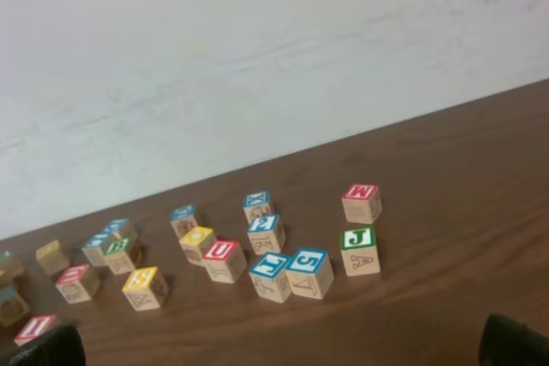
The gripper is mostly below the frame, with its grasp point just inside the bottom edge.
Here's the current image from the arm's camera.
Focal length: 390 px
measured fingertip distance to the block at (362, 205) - 0.320 m
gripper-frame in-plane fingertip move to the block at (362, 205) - 0.088 m to the right; 0.085 m down
